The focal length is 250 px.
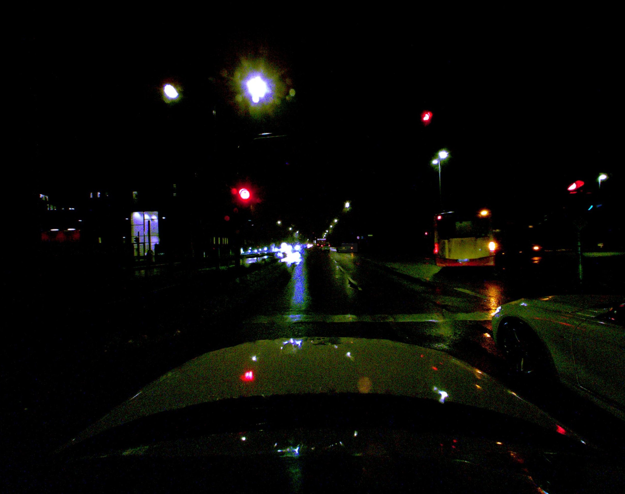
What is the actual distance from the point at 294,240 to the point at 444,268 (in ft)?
100.0

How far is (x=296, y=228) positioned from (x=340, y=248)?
9.60 meters

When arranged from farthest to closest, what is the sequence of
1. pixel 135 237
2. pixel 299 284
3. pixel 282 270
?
pixel 135 237 → pixel 282 270 → pixel 299 284

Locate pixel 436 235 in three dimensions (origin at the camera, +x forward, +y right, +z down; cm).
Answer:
(1209, 619, -57)

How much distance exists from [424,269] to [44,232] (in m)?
14.6

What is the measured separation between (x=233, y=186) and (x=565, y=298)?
29.4 feet

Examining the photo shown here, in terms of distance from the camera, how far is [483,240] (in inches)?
435

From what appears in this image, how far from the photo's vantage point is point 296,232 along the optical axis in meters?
42.4

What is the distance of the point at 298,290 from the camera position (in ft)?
27.9

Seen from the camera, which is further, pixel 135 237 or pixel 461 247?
pixel 135 237

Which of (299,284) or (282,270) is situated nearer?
(299,284)

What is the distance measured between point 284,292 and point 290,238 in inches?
1355

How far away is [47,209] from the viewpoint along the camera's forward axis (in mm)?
2854

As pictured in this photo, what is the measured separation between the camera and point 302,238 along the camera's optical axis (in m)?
42.4

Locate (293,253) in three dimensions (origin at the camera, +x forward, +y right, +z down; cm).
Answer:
(4988, -382, 119)

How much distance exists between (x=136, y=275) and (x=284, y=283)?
6.49 meters

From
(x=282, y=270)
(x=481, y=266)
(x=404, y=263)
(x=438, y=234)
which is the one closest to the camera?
(x=481, y=266)

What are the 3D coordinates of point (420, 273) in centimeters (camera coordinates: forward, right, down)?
(1223, 545, 131)

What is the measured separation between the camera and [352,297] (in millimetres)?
7118

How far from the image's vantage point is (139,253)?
28218 millimetres

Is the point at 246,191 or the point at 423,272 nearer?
the point at 246,191

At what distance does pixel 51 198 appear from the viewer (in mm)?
2862

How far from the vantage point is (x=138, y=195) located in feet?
141
